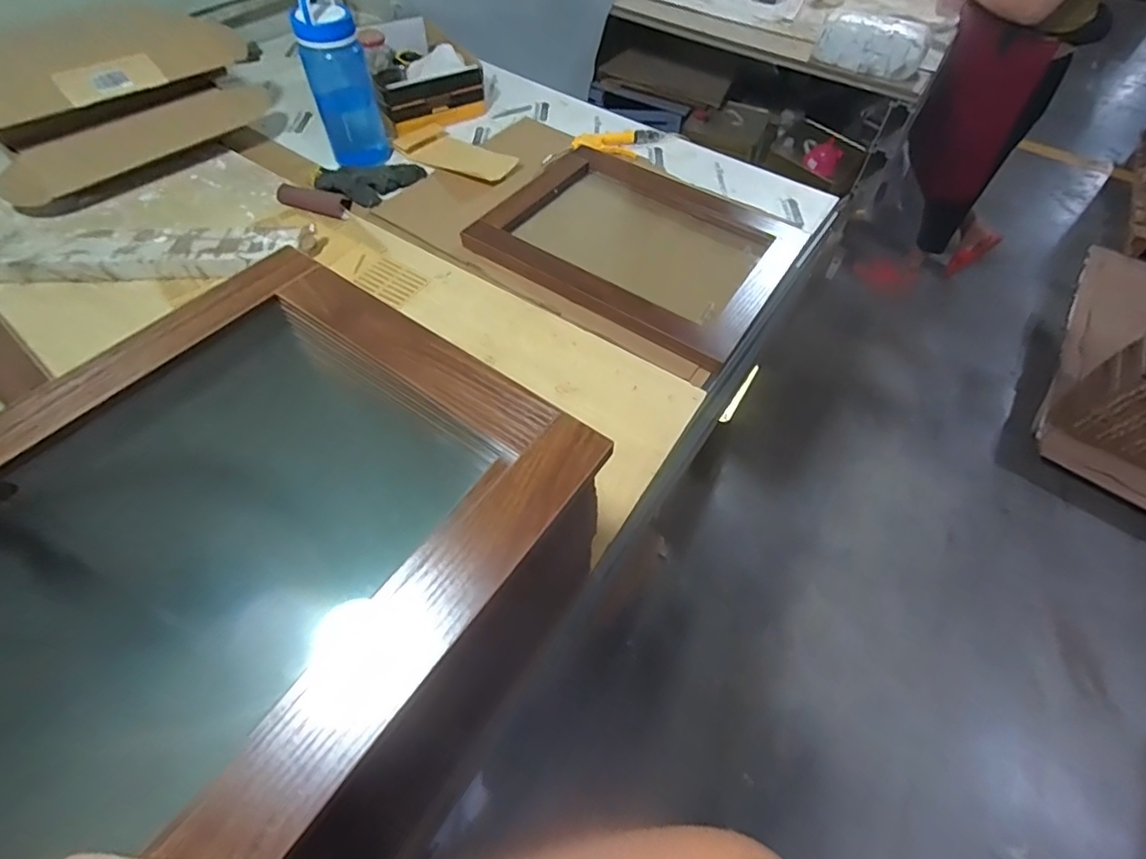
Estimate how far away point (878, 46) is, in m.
1.329
